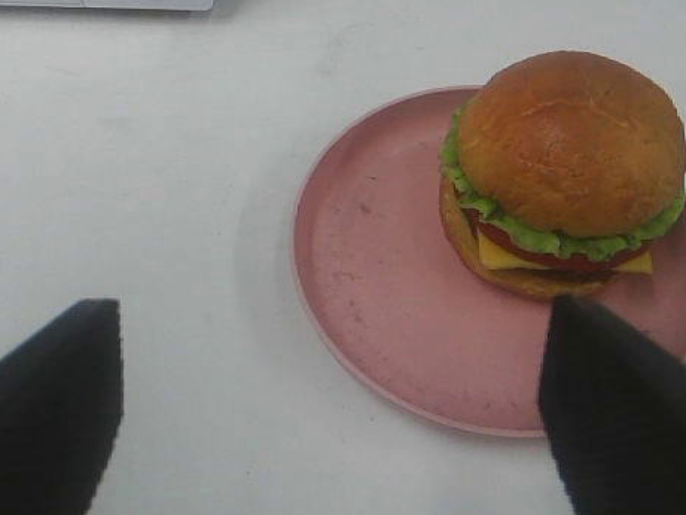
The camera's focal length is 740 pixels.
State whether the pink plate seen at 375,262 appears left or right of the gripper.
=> right
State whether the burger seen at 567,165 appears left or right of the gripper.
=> right
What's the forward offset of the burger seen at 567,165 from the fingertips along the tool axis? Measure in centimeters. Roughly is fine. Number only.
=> 20
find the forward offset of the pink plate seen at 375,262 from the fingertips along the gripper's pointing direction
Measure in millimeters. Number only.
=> 257
